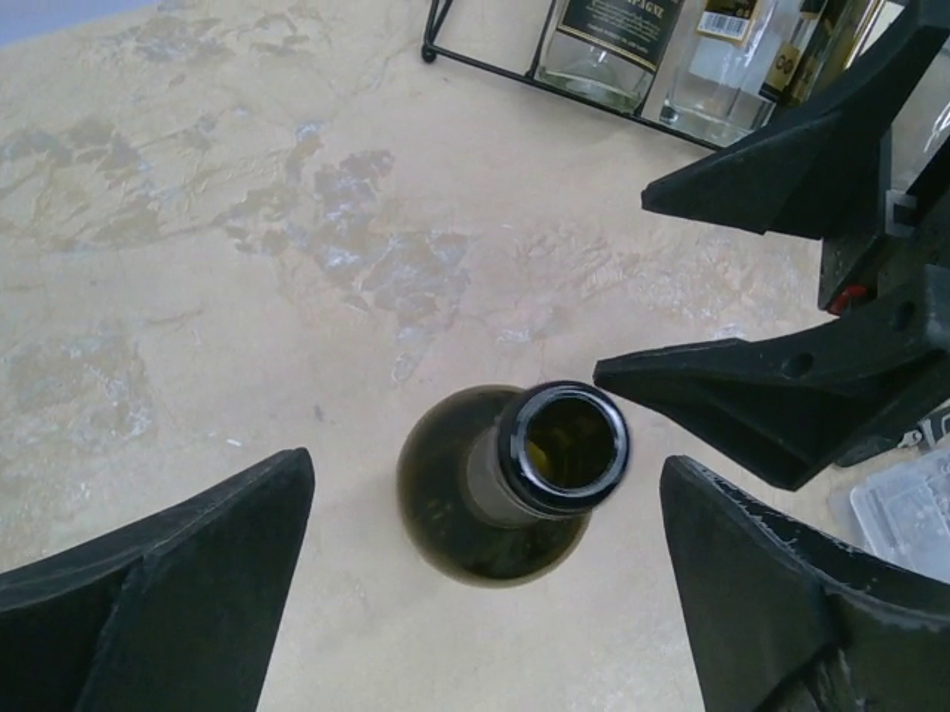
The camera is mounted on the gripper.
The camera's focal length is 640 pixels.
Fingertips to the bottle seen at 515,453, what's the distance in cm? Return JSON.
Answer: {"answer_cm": 2.0}
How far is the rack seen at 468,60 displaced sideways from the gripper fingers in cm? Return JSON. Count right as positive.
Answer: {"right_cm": -3.0}
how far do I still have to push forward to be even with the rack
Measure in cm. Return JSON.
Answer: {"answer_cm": 40.8}
